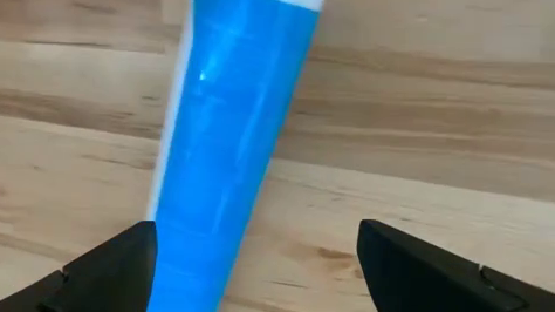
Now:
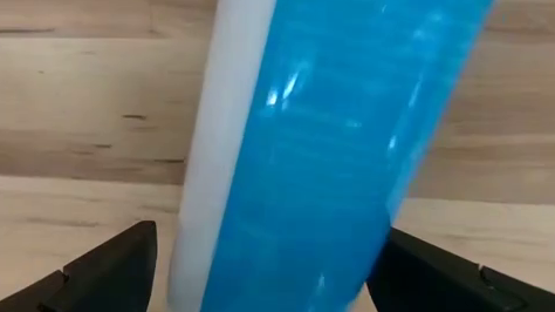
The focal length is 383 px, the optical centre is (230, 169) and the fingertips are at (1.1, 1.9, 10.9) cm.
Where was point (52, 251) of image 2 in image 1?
[98, 178]
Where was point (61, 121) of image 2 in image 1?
[108, 97]
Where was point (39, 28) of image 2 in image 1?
[103, 44]
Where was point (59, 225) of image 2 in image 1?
[100, 161]
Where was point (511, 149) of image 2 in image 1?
[370, 138]
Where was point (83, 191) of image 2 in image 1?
[115, 140]
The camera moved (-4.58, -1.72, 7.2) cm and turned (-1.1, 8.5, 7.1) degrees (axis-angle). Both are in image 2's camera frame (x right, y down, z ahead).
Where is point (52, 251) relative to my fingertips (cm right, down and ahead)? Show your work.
Match in image 1: (98, 178)
Lens distortion: small
Without the rotation = (98, 178) rotated by (1.1, -8.5, -7.1) degrees = (33, 192)
Parallax in y = 192 - 251 = -59 px
Pixels from centre = 192 - 169 = 23 px
Depth = (focal length × move down - pixels from centre × move ahead) / parallax = (383 × (-1.72) - 23 × 7.2) / (-59) = (-658.76 - 165.6) / (-59) = -824.36 / (-59) = 14.0 cm
Right of the camera = (x - centre x) × depth / focal length = (52 - 230) × 14.0 / 383 = -6.5 cm
Down from the camera = (y - centre y) × depth / focal length = (251 - 169) × 14.0 / 383 = 3.0 cm
From the fingertips = (right, down, depth) - fingertips = (-6.5, 3.0, 14.0) - (1.1, 1.9, 10.9) = (-7.6, 1.1, 3.1) cm
Between the fingers? no
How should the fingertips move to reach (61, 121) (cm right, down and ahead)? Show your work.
Match in image 1: (108, 97)
Lens distortion: small
Without the rotation = (108, 97) rotated by (1.1, -8.5, -7.1) degrees = (32, 105)
Parallax in x = 32 - 61 = -29 px
Pixels from centre = 32 - 230 = -198 px
Depth = (focal length × move right - pixels from centre × move ahead) / parallax = (383 × (-4.58) - (-198) × 7.2) / (-29) = (-1754.14 - (-1425.6)) / (-29) = -328.54 / (-29) = 11.3 cm
Right of the camera = (x - centre x) × depth / focal length = (61 - 230) × 11.3 / 383 = -5.0 cm
Down from the camera = (y - centre y) × depth / focal length = (121 - 169) × 11.3 / 383 = -1.4 cm
From the fingertips = (right, down, depth) - fingertips = (-5.0, -1.4, 11.3) - (1.1, 1.9, 10.9) = (-6.1, -3.3, 0.4) cm
Between the fingers? no
